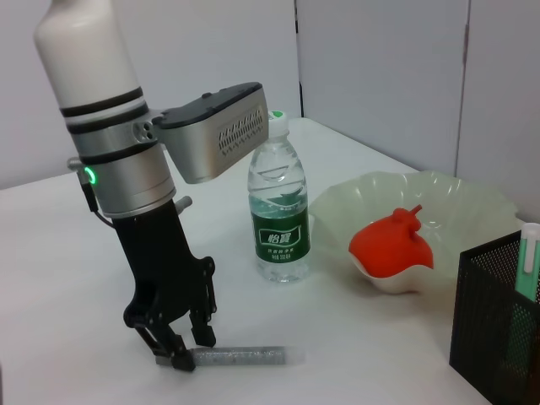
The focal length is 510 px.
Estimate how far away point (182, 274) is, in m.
0.403
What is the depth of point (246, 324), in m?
0.489
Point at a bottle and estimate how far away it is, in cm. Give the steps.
Position in the image: (276, 180)
Edges: (272, 111), (284, 282)
Span in pixels = sqrt((284 - 272)^2 + (282 - 111)^2) = 171 px
Actual span: about 18.0 cm
Depth = focal length * actual span / span in pixels = 510 * 18.0 / 171 = 53.7 cm
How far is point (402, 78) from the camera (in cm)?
74.5
